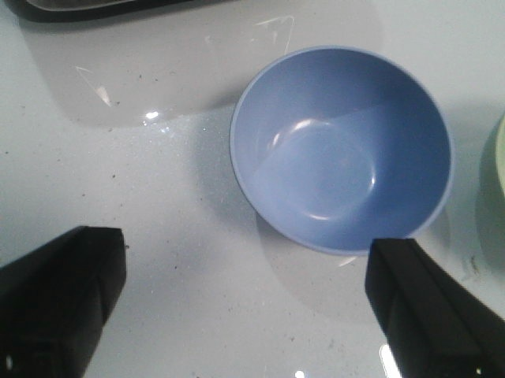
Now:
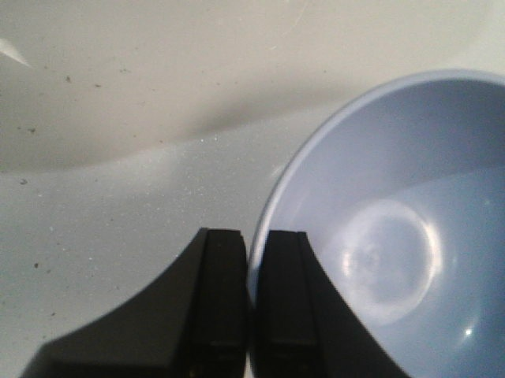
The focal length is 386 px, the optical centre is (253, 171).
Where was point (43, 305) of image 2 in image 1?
[118, 198]
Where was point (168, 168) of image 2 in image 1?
[195, 124]
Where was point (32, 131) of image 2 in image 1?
[118, 103]
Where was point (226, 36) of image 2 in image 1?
[230, 55]
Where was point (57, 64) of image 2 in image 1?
[134, 69]
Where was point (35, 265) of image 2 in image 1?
[115, 176]
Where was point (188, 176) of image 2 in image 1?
[206, 128]
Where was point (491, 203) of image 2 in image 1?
[378, 130]
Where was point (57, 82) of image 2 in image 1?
[134, 78]
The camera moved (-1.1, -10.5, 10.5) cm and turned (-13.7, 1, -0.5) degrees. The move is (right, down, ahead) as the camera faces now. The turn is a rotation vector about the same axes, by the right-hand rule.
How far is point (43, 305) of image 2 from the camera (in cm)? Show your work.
Same point in image 1: (118, 198)
Lens distortion: small
Without the rotation = (118, 198) rotated by (13.7, -1, 0.5) degrees = (109, 104)
Shift in y = 104 - 305 = -201 px
Pixels from centre = 104 - 171 = -67 px
Depth = (focal length * move down - pixels from centre * move ahead) / shift = (386 * (-10.5) - (-67) * 10.5) / (-201) = (-4053 - (-703.5)) / (-201) = -3349.5 / (-201) = 16.7 cm
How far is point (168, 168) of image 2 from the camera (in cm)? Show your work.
Same point in image 1: (195, 124)
Lens distortion: small
Without the rotation = (195, 124) rotated by (13.7, -1, 0.5) degrees = (185, 25)
Shift in y = 25 - 168 = -143 px
Pixels from centre = 25 - 171 = -146 px
Depth = (focal length * move down - pixels from centre * move ahead) / shift = (386 * (-10.5) - (-146) * 10.5) / (-143) = (-4053 - (-1533)) / (-143) = -2520 / (-143) = 17.6 cm
